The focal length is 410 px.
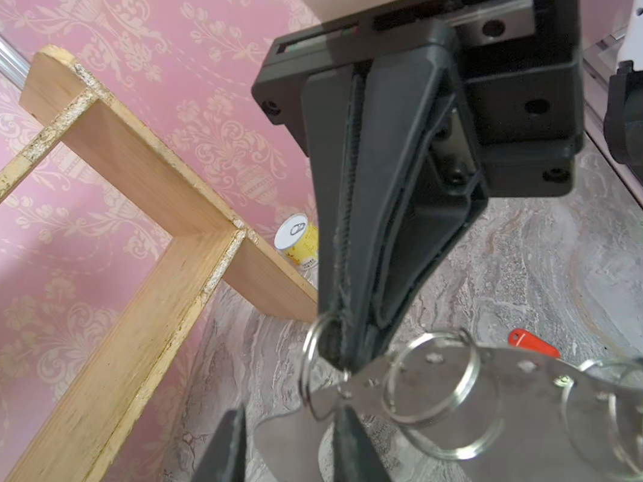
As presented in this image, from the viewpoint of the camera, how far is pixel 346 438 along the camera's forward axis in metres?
0.086

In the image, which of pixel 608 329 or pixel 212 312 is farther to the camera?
pixel 212 312

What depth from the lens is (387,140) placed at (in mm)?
111

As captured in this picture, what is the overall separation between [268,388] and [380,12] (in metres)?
0.571

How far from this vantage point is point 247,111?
2.361ft

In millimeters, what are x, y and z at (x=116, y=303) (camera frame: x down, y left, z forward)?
(104, 374, 722)

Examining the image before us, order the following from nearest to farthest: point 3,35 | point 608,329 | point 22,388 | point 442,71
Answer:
point 442,71 < point 608,329 < point 22,388 < point 3,35

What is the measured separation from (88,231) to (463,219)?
2.458 feet

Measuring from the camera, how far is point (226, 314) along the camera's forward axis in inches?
32.26

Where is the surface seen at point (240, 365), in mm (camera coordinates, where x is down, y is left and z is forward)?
(191, 139, 695)

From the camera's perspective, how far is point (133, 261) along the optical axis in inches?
30.60

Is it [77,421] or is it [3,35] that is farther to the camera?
[3,35]

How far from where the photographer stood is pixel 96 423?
16.38 inches

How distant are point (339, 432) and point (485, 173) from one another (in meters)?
0.096

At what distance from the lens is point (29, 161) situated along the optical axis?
333 millimetres

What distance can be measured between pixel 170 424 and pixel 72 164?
1.577ft

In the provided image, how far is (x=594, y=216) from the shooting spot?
1.493ft

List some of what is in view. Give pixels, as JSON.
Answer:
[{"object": "flat grey metal crescent keyring", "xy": [529, 480]}]
